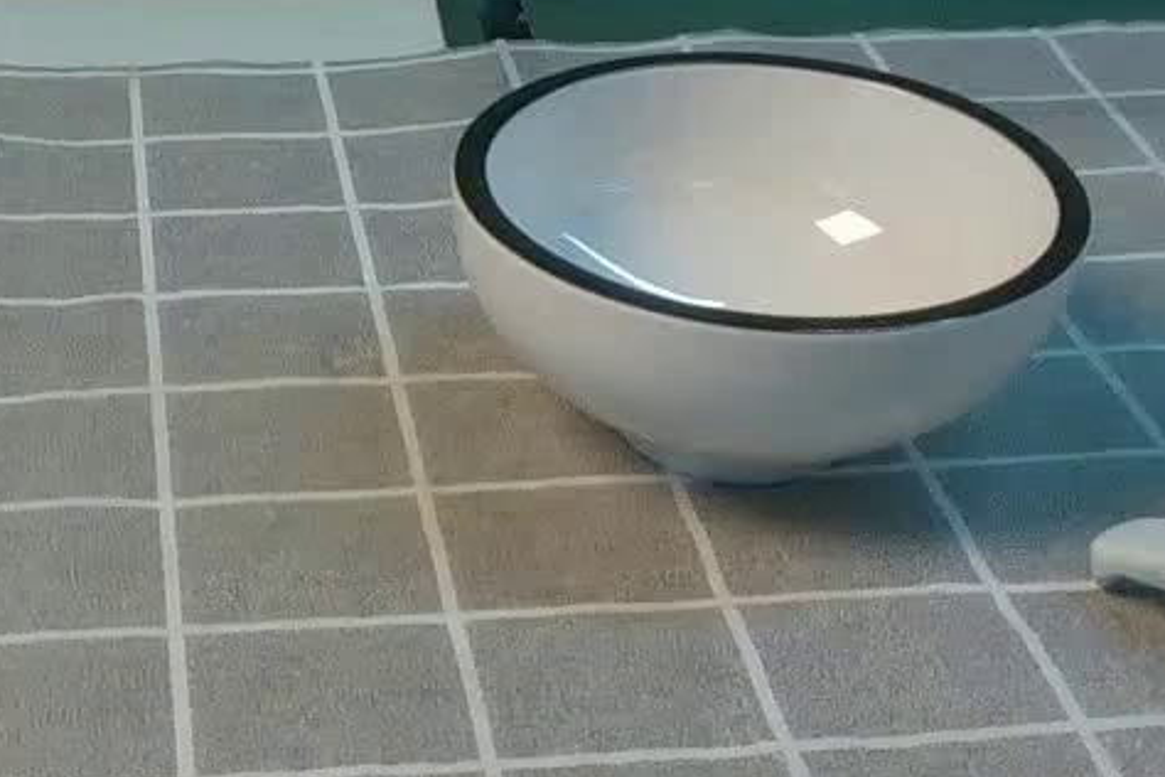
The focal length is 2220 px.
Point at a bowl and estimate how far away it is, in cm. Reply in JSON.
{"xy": [770, 234], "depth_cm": 44.5}
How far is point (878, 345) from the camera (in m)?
0.36
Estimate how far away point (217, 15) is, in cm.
60.5
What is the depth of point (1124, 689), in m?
0.37
